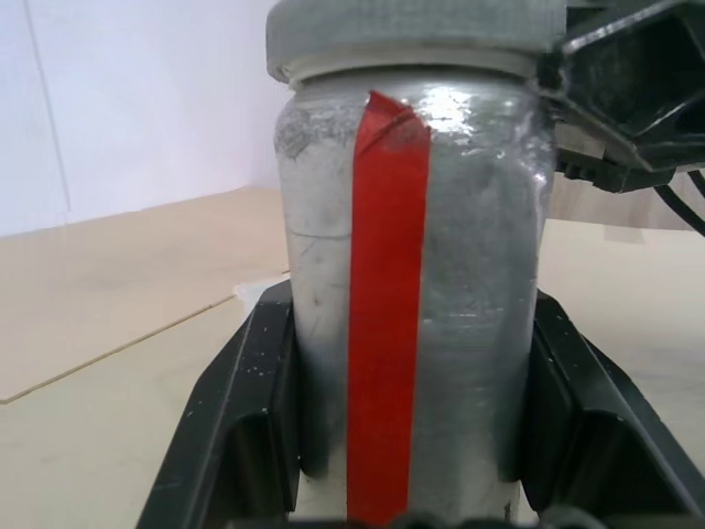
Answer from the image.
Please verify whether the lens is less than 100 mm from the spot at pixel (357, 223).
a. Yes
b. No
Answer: a
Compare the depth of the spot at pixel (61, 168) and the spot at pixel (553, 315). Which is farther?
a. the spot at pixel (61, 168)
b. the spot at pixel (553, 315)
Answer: a
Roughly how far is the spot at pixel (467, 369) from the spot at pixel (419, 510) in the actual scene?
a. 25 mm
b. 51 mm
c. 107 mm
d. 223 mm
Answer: a
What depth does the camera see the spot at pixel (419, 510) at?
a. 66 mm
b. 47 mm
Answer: a
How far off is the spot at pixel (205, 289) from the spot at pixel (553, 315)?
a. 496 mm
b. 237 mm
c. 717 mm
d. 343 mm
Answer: d
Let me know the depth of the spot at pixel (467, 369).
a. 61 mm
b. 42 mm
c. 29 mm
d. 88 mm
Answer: a
